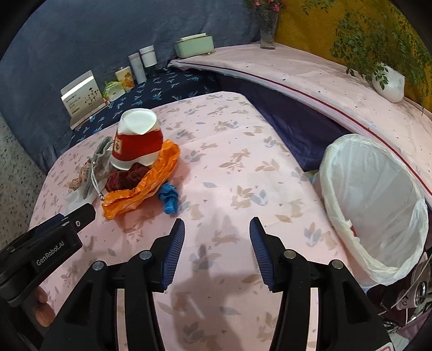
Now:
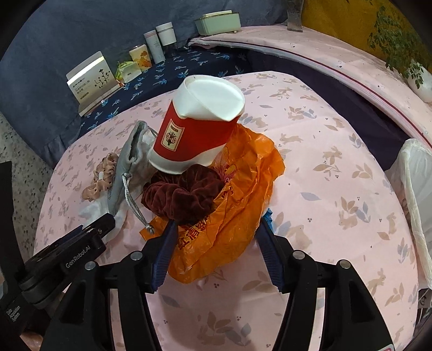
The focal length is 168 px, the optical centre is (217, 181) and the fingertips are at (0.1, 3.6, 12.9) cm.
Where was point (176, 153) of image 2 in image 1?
[121, 155]
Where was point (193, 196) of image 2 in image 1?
[125, 180]
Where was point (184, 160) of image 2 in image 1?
[128, 160]
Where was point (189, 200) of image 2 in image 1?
[125, 182]
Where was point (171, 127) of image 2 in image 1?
[116, 140]
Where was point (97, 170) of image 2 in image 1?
[81, 170]
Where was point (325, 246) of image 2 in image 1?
[214, 220]
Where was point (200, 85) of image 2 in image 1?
[132, 115]
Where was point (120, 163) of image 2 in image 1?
[91, 163]
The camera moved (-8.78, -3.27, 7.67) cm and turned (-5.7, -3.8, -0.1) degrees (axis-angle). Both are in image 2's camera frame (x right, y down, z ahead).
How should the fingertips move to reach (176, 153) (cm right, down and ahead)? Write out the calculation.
Same point in image 1: (121, 155)
Lens distortion: too large to triangulate
Estimated depth ≈ 13.7 cm
Right of the camera = (x − centre x) × depth ÷ focal length = (176 − 217) × 13.7 ÷ 168 = -3.3 cm
Down from the camera = (y − centre y) × depth ÷ focal length = (153 − 181) × 13.7 ÷ 168 = -2.3 cm
Offset = (right, down, depth) − fingertips = (-3.3, -2.3, 13.7) − (0.1, 3.6, 12.9) = (-3.4, -5.9, 0.8) cm
Between the fingers? no
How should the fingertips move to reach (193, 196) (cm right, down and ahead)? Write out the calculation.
Same point in image 1: (125, 180)
Lens distortion: too large to triangulate
Estimated depth ≈ 12.6 cm
Right of the camera = (x − centre x) × depth ÷ focal length = (193 − 217) × 12.6 ÷ 168 = -1.8 cm
Down from the camera = (y − centre y) × depth ÷ focal length = (196 − 181) × 12.6 ÷ 168 = 1.1 cm
Offset = (right, down, depth) − fingertips = (-1.8, 1.1, 12.6) − (0.1, 3.6, 12.9) = (-1.9, -2.5, -0.3) cm
Between the fingers? no
